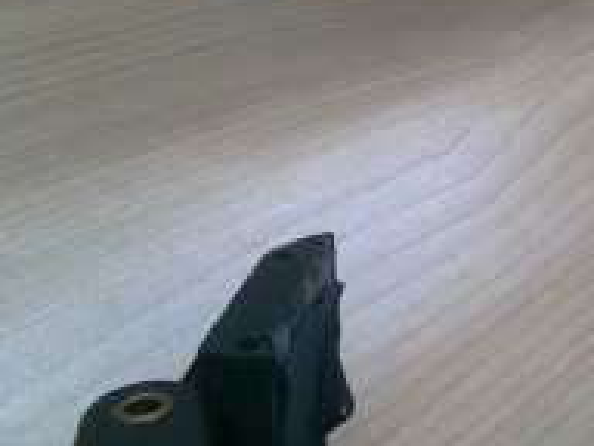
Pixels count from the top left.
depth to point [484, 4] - 21.5 centimeters
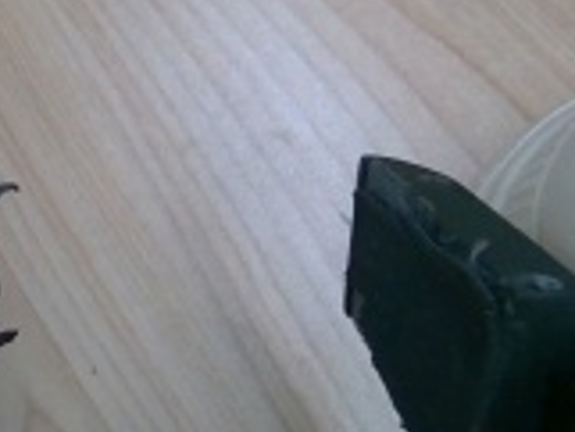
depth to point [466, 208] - 9.1 centimeters
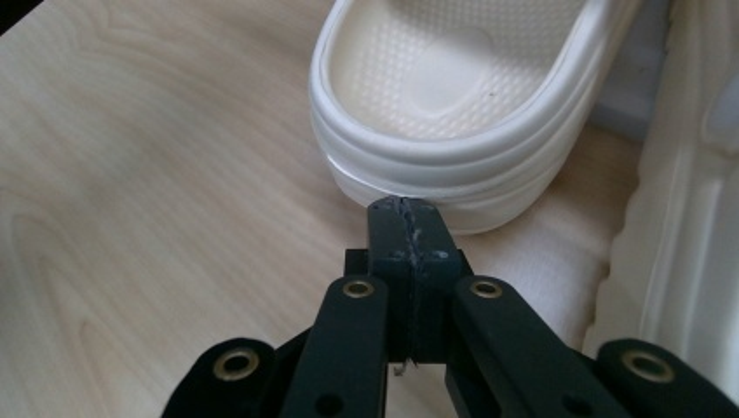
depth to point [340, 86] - 13.4 centimeters
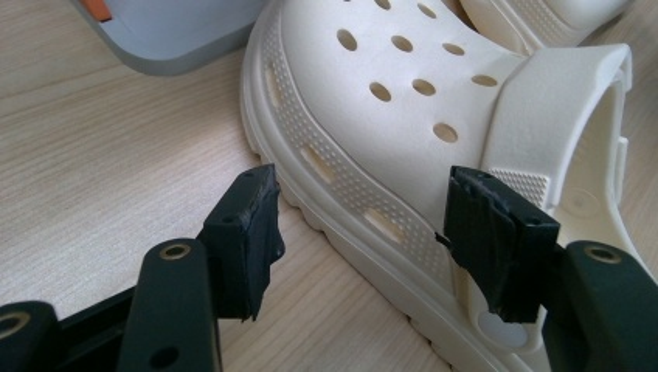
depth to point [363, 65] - 12.6 centimeters
